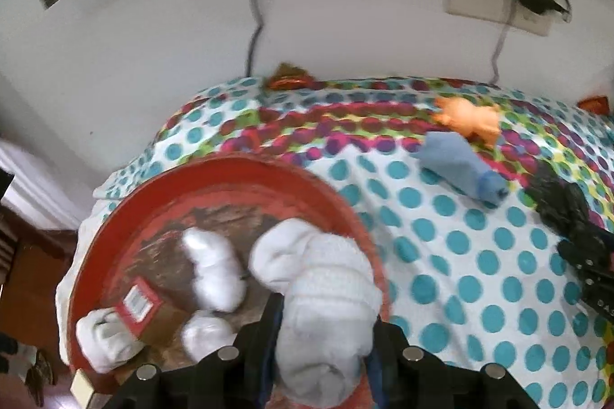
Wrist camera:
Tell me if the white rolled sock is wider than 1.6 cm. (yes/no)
Yes
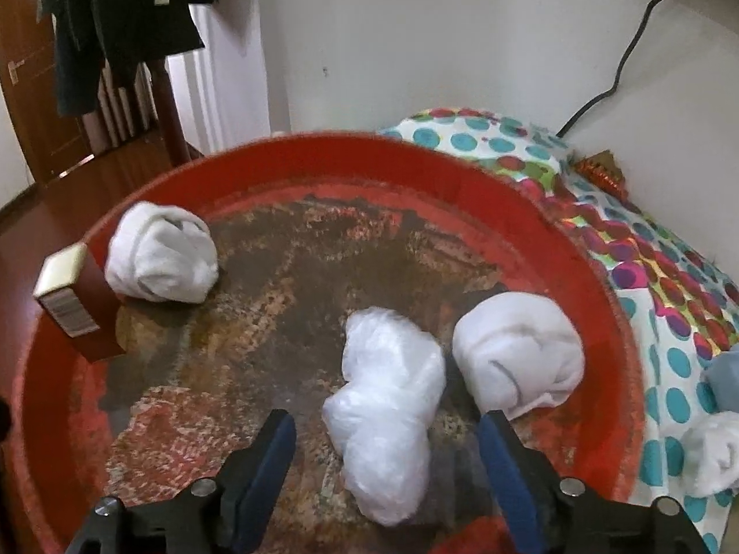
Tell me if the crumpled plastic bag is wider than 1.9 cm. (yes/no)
Yes
